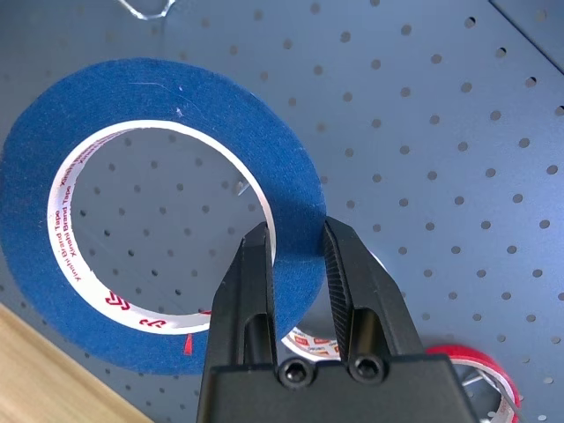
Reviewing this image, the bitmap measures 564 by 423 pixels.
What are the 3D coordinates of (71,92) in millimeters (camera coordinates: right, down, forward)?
(-70, -41, 117)

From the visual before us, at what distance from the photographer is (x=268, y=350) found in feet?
0.27

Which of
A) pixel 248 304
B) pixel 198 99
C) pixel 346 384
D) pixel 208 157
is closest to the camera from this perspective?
pixel 346 384

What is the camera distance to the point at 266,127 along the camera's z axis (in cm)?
12.2

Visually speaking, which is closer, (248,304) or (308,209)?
(248,304)

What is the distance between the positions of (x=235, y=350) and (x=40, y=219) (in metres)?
0.10

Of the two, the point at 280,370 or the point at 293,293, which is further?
the point at 293,293

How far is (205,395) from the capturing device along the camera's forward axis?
0.06 metres

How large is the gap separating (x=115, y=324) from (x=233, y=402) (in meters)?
0.10

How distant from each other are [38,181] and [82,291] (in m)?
0.05

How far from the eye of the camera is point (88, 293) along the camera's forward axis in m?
0.14

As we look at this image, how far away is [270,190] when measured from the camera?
0.13 metres

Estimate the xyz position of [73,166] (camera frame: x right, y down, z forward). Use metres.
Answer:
(-0.076, -0.017, 0.129)

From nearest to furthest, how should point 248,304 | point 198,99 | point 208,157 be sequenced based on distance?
point 248,304, point 198,99, point 208,157

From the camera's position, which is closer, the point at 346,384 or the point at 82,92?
the point at 346,384

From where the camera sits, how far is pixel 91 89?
11.7 cm

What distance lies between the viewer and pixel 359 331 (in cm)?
8.7

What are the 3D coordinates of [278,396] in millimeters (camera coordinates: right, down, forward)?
(0, 33, 61)

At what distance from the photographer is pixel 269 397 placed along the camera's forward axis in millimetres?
61

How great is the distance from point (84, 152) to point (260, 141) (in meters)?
0.07

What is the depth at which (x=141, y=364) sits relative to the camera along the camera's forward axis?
14.6 centimetres

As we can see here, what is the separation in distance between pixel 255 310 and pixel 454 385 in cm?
4.4

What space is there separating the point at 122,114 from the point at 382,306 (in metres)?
0.10
